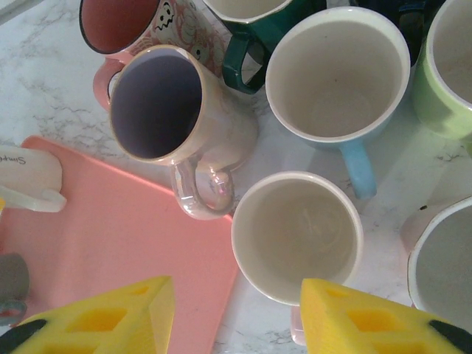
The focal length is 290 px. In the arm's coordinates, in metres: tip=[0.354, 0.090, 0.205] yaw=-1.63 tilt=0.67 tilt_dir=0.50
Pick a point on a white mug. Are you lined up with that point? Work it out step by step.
White mug: pixel (297, 230)
Where the gripper would land if lowered straight down: (316, 243)
Gap right in the image ~ -0.018 m
Gap up in the image ~ 0.011 m
Image right, in the arm's axes = (cos(yaw), sin(yaw)) = (cos(-1.63), sin(-1.63)) = (-0.059, -0.998)
Image up, in the arm's axes = (-sin(yaw), cos(yaw)) = (0.998, -0.059)
Move = gap right * image right + gap up * image up = -0.018 * (-0.059, -0.998) + 0.011 * (0.998, -0.059) = (0.012, 0.017) m
Goal = tip + move = (0.354, 0.090) + (0.012, 0.017) = (0.366, 0.107) m
Length of the move = sqrt(0.012**2 + 0.017**2) = 0.021 m
Lined up (within 0.02 m)? 0.021 >= 0.02, so no
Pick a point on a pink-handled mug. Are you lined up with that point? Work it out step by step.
Pink-handled mug: pixel (119, 29)
Where the gripper would land if lowered straight down: (316, 243)
Gap right in the image ~ -0.158 m
Gap up in the image ~ 0.194 m
Image right, in the arm's axes = (cos(yaw), sin(yaw)) = (cos(-1.63), sin(-1.63)) = (-0.059, -0.998)
Image up, in the arm's axes = (-sin(yaw), cos(yaw)) = (0.998, -0.059)
Move = gap right * image right + gap up * image up = -0.158 * (-0.059, -0.998) + 0.194 * (0.998, -0.059) = (0.203, 0.146) m
Goal = tip + move = (0.354, 0.090) + (0.203, 0.146) = (0.557, 0.236) m
Length of the move = sqrt(0.203**2 + 0.146**2) = 0.250 m
Lined up (within 0.02 m)? 0.250 >= 0.02, so no
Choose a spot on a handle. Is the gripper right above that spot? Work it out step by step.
Handle: pixel (355, 154)
Where the gripper would land if lowered straight down: (316, 243)
Gap right in the image ~ 0.036 m
Gap up in the image ~ 0.061 m
Image right, in the arm's axes = (cos(yaw), sin(yaw)) = (cos(-1.63), sin(-1.63)) = (-0.059, -0.998)
Image up, in the arm's axes = (-sin(yaw), cos(yaw)) = (0.998, -0.059)
Move = gap right * image right + gap up * image up = 0.036 * (-0.059, -0.998) + 0.061 * (0.998, -0.059) = (0.059, -0.040) m
Goal = tip + move = (0.354, 0.090) + (0.059, -0.040) = (0.413, 0.050) m
Length of the move = sqrt(0.059**2 + (-0.040)**2) = 0.071 m
Lined up (within 0.02 m)? 0.071 >= 0.02, so no
